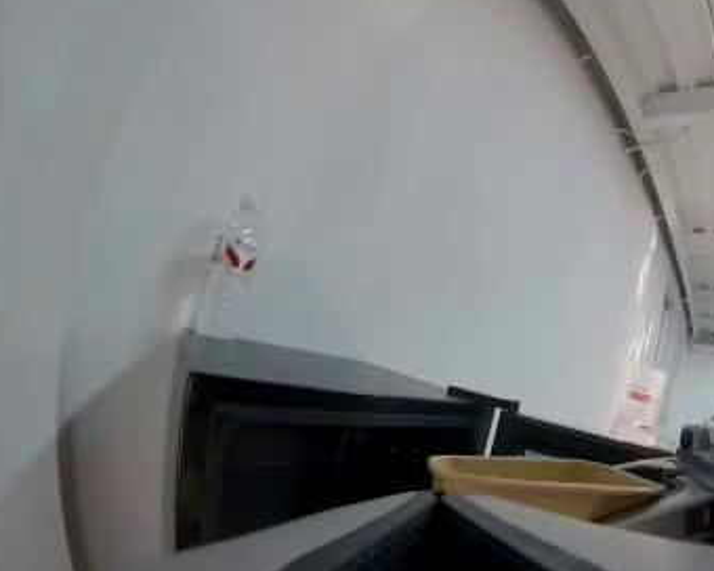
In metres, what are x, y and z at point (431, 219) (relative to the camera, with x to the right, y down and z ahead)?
(0.184, -0.171, 0.790)

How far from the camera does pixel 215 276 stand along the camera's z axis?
0.491 metres

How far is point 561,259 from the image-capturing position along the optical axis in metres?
1.143

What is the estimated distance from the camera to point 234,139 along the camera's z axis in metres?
0.565

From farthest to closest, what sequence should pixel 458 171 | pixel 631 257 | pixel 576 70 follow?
pixel 631 257 → pixel 576 70 → pixel 458 171

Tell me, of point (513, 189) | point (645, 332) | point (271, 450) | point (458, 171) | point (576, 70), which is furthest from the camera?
point (645, 332)

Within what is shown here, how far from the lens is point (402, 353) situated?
0.751m

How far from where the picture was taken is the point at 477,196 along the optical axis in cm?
87.2

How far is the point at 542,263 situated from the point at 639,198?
1701 mm

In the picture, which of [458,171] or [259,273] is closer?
[259,273]

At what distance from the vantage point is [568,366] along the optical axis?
1.222 m

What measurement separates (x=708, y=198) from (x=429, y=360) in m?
3.132

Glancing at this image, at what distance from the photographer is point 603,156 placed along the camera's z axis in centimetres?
139.9

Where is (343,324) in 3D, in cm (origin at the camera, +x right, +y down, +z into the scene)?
(-3.0, 8.1, 67.6)

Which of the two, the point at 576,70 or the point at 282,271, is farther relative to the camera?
the point at 576,70

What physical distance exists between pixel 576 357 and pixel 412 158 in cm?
124.3

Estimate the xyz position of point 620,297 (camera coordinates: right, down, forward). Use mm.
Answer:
(1679, 17, 1603)

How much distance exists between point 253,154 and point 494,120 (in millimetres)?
747

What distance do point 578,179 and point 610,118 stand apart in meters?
0.782

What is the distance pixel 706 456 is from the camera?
11.7cm

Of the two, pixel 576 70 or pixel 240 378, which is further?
pixel 576 70

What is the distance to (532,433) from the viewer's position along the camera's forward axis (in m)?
0.322

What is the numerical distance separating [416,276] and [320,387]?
0.538 metres
